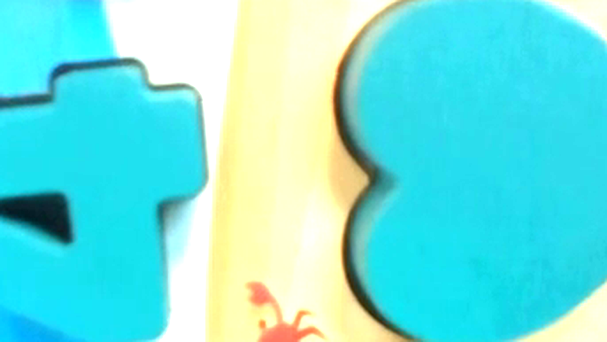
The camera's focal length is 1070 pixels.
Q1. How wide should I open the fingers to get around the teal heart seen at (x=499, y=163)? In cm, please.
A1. 3.5 cm

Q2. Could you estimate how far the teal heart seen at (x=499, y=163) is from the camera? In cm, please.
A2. 11.1 cm

